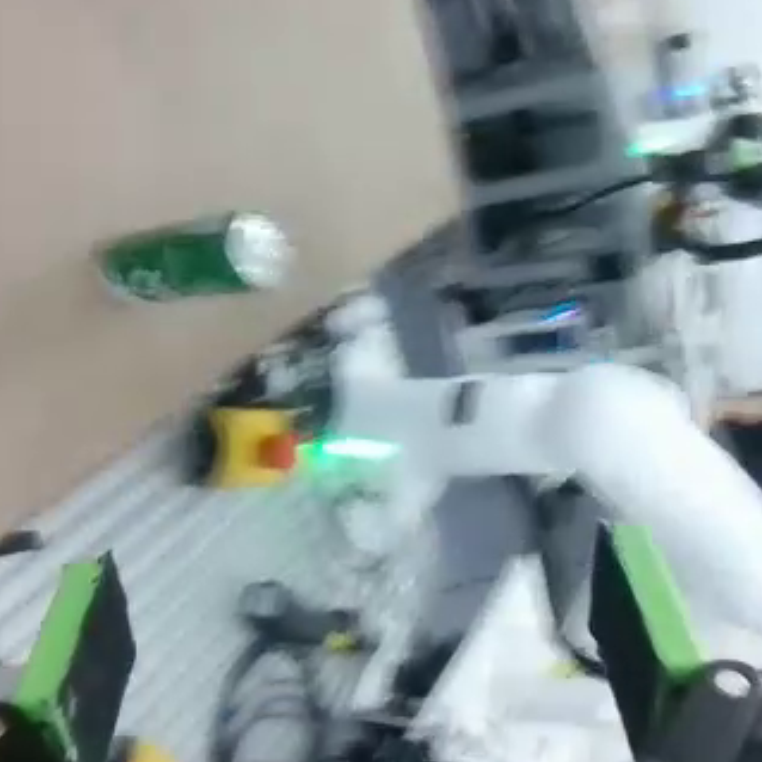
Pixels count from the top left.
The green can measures 0.05 metres across.
